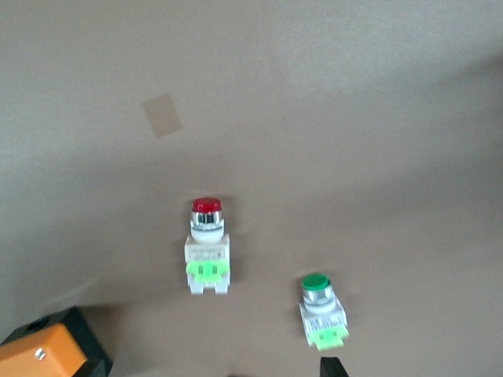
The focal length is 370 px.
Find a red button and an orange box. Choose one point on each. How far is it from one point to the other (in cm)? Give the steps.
Red button: at (204, 204), depth ≈ 29.9 cm
Orange box: at (26, 370), depth ≈ 29.1 cm
Offset across the image ≈ 19.6 cm
Depth offset = 29.9 - 29.1 = 0.8 cm
Distance = √(offset across the image² + depth offset²) = √(19.6² + 0.8²) = 19.6 cm
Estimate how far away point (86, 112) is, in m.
0.288
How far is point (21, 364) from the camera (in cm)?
28.9
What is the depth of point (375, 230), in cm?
32.8
